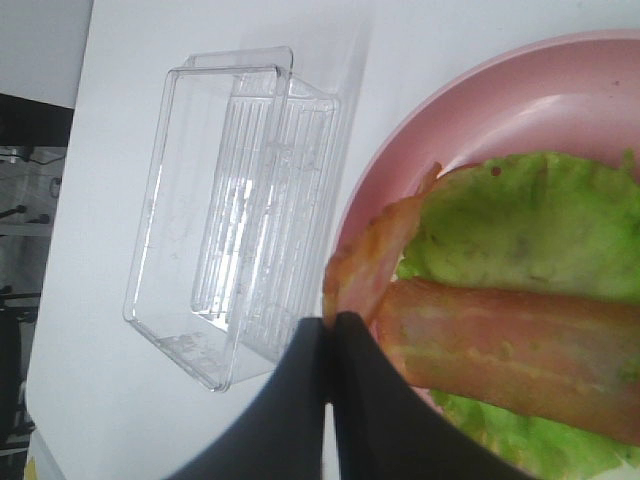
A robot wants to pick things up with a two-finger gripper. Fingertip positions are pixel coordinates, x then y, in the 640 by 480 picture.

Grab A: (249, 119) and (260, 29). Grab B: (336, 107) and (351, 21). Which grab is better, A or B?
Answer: A

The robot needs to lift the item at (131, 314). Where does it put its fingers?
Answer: [[270, 216], [305, 226]]

